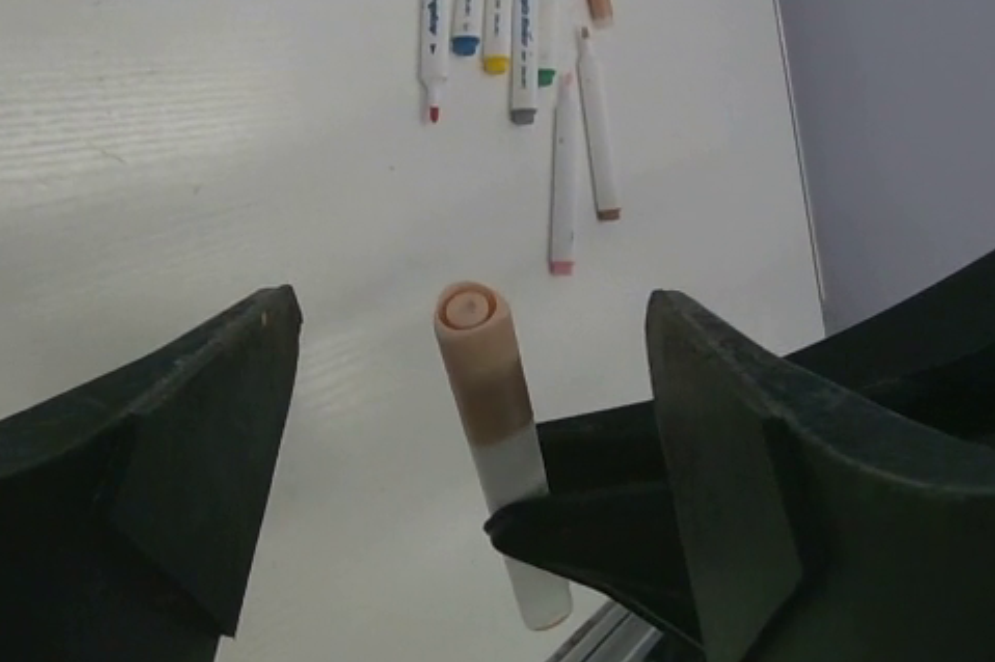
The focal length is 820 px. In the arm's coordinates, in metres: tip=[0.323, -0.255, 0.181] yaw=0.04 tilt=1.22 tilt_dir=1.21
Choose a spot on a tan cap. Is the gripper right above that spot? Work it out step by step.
Tan cap: at (476, 326)
Spot straight below the gripper: (106, 323)
Offset right in the image: about -0.010 m, after correcting for the viewing angle (in raw pixels, the point is right of the landing spot)
Offset up in the image: about -0.005 m
Image right, in the arm's axes = (cos(yaw), sin(yaw)) = (cos(0.04), sin(0.04)) = (0.999, 0.040)
Image up, in the arm's axes = (-sin(yaw), cos(yaw)) = (-0.040, 0.999)
Move = offset right * image right + offset up * image up = -0.010 * (0.999, 0.040) + (-0.005) * (-0.040, 0.999) = (-0.010, -0.005) m
New position = tip + move = (0.323, -0.255) + (-0.010, -0.005) = (0.313, -0.260) m
Length of the move = sqrt((-0.010)^2 + (-0.005)^2) = 0.011 m
Lined up (within 0.02 m)? 0.011 < 0.02, so yes
